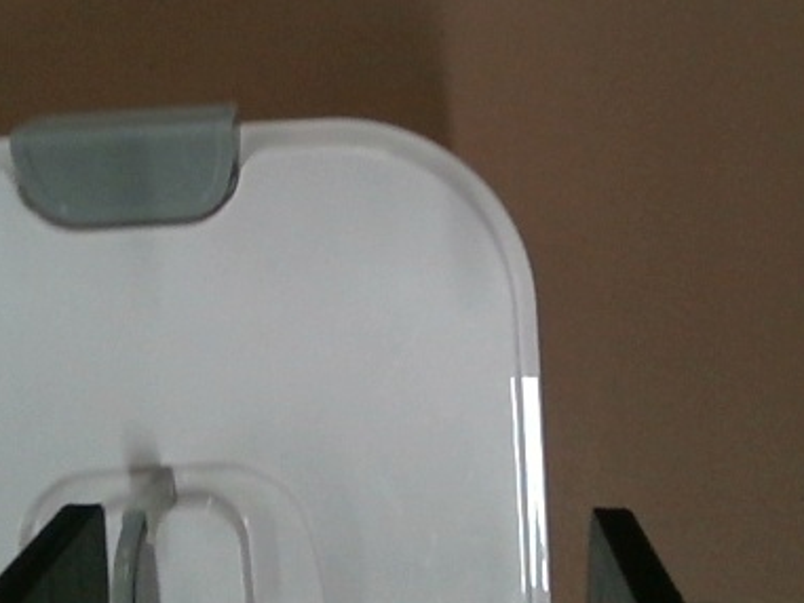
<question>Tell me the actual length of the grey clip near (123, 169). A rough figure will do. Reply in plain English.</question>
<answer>Around 62 millimeters long.</answer>
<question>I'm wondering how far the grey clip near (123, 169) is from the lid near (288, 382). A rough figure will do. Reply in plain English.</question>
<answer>About 78 millimeters.</answer>
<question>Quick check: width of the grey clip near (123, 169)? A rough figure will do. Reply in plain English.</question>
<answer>It's about 32 millimeters across.</answer>
